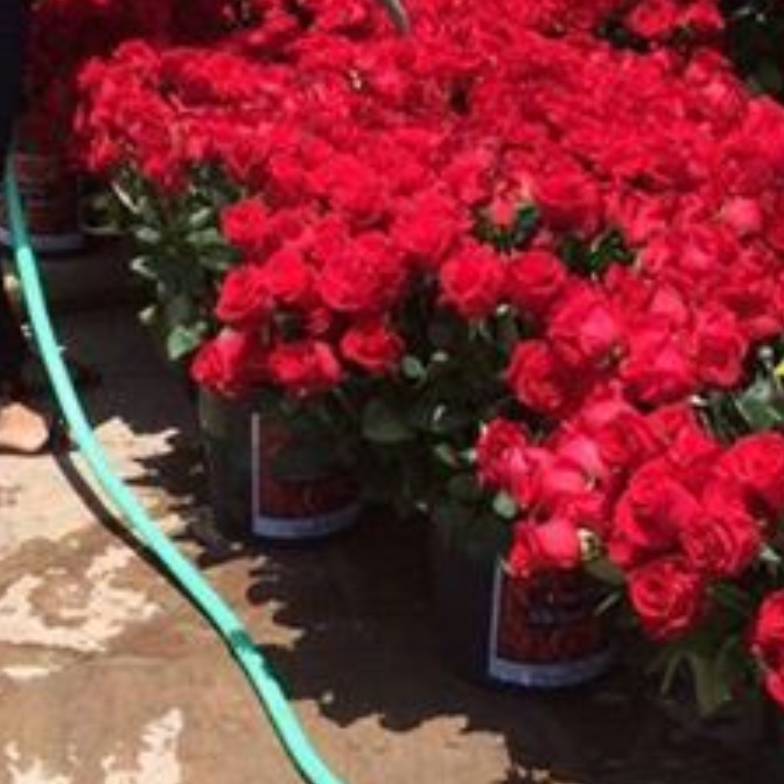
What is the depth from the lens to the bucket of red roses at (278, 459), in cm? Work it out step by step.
Opposite edges: (206, 483), (357, 483)
Actual size across the view ≈ 27.1 cm
Apparent size = 357 − 206 = 151 px
Focal length ≈ 1830 px
Distance from the camera = focal length × actual size ÷ apparent size = 1830 × 27.1 ÷ 151 = 328.4 cm
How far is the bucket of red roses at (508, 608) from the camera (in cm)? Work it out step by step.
Opposite edges: (429, 552), (611, 664)
Actual size across the view ≈ 32.9 cm
Apparent size = √((611 − 429)² + (664 − 552)²) = 214 px
Distance from the camera = focal length × actual size ÷ apparent size = 1830 × 32.9 ÷ 214 = 281.3 cm
